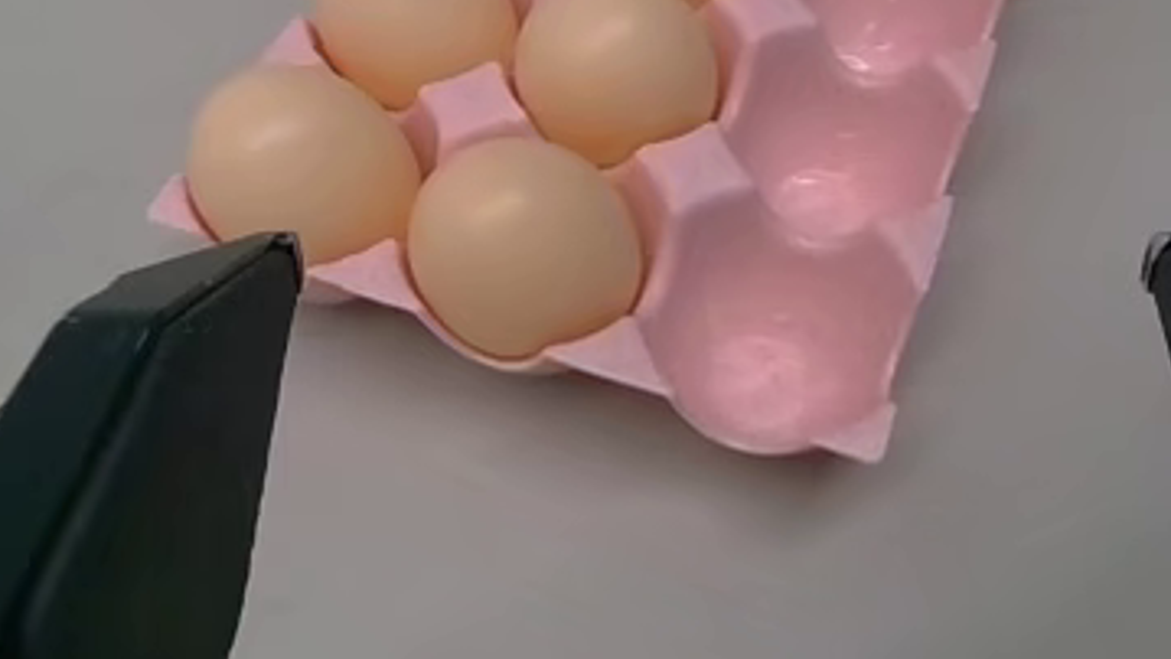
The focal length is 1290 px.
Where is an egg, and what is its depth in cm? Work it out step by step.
Location: (526, 265)
Edge pixels: (415, 285), (624, 203)
Span in pixels = sqrt((624 - 415)**2 + (285 - 203)**2) = 225 px
Physical span ~ 3.9 cm
Depth = focal length * physical span / span in pixels = 1290 * 3.9 / 225 = 22.4 cm
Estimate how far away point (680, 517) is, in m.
0.212
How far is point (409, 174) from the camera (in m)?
0.227
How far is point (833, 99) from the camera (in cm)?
25.7
